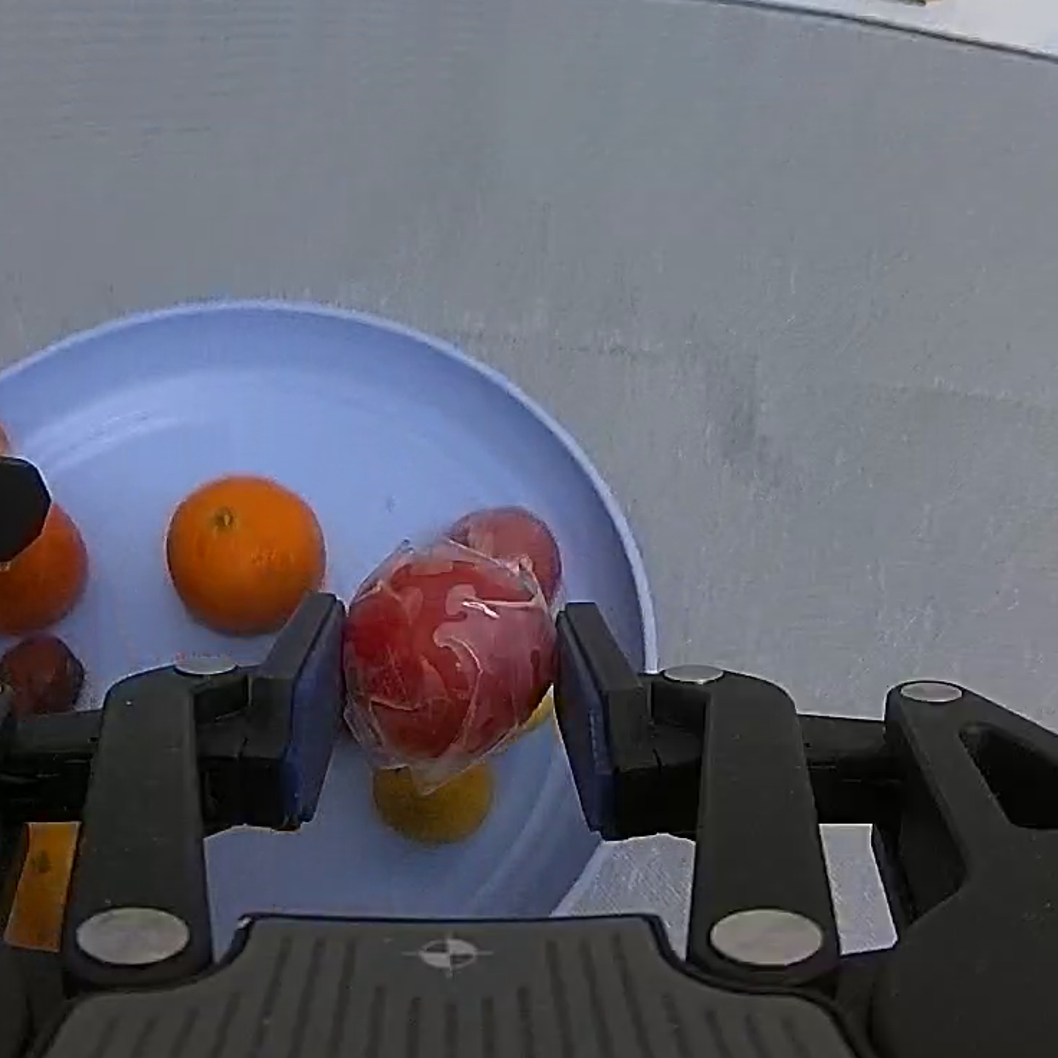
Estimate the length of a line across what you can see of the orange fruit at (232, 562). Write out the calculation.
True span: about 3.7 cm
Endpoints: (187, 608), (298, 497)
Span in pixels = sqrt((298 - 187)^2 + (608 - 497)^2) = 157 px
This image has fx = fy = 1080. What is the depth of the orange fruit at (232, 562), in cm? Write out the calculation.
Distance = focal length * true span / span in pixels = 1080 * 3.7 / 157 = 25.5 cm
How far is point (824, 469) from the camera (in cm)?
28.7
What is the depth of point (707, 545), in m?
0.273
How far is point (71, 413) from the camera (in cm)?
28.6
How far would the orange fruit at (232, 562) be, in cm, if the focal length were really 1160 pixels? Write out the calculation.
Distance = focal length * true span / span in pixels = 1160 * 3.7 / 157 = 27.3 cm
